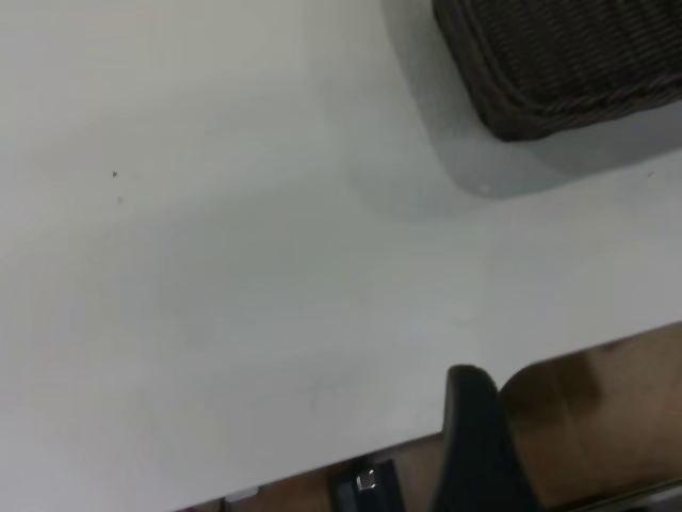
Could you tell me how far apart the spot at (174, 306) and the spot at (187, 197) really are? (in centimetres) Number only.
7.9
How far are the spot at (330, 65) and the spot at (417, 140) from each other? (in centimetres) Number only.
9.0
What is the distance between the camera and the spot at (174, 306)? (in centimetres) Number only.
44.0
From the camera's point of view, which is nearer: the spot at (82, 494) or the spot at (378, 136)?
spot at (82, 494)
